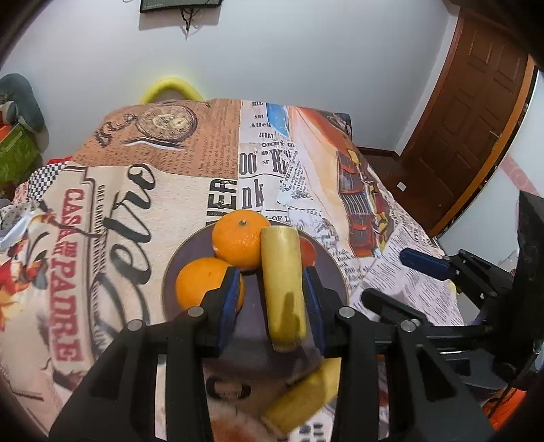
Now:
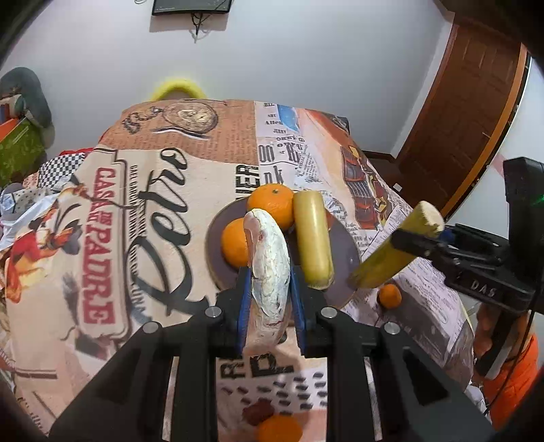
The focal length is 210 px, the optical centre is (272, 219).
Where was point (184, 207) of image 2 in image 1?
[147, 237]
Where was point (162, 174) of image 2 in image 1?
[126, 197]
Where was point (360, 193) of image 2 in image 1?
[357, 209]
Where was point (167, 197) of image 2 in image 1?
[129, 225]
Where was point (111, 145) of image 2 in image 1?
[81, 162]
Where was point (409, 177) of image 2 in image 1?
[413, 175]
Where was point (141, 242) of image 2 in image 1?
[101, 279]
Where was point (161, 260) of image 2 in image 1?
[120, 301]
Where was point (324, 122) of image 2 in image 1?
[319, 122]
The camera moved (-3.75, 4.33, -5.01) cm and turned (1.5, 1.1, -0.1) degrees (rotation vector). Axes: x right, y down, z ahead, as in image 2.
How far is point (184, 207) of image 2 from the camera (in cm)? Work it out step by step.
Match in image 1: (147, 237)
Lens distortion: too large to triangulate
Depth: about 26.9 cm
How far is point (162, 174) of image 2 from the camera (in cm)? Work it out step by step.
Match in image 1: (126, 197)
Lens distortion: too large to triangulate
Depth: about 27.8 cm
